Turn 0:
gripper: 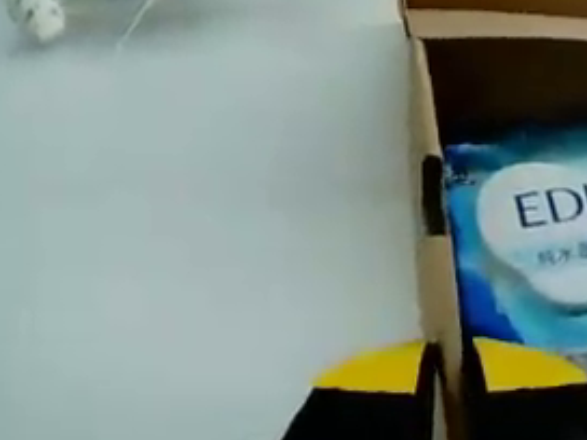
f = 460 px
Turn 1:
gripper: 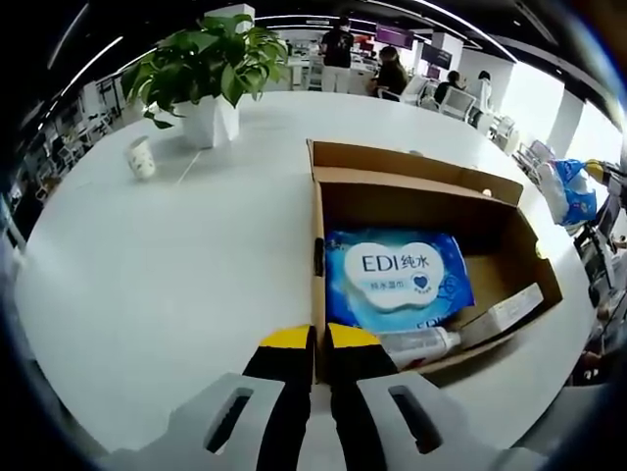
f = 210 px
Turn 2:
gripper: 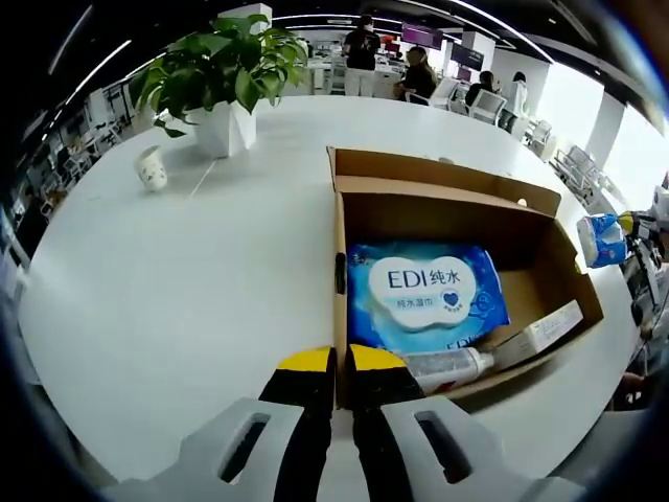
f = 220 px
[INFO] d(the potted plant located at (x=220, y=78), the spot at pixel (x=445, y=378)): 18.7 inches
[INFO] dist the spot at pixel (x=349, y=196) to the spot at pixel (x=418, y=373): 5.5 inches
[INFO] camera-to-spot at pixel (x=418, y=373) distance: 4.7 inches
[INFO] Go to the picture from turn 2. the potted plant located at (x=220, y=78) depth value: 9.5 inches
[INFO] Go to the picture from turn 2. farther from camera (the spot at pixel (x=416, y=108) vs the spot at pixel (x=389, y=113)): The spot at pixel (x=416, y=108)
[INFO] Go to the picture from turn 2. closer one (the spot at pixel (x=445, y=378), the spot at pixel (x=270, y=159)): The spot at pixel (x=445, y=378)
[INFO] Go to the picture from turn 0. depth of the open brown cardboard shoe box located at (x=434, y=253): 4.7 inches
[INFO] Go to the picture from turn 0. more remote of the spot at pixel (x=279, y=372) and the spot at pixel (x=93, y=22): The spot at pixel (x=93, y=22)
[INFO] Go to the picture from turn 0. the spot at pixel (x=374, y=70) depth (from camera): 11.5 inches
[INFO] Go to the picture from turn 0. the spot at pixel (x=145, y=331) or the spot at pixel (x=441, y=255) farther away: The spot at pixel (x=145, y=331)
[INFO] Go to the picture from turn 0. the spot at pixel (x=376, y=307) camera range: 8.1 inches
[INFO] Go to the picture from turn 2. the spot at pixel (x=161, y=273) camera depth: 8.5 inches
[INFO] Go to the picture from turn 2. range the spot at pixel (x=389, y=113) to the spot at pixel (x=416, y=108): 8.5 inches
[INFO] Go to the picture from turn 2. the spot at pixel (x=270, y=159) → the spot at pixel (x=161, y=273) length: 11.1 inches
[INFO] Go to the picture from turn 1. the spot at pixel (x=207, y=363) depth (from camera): 5.8 inches
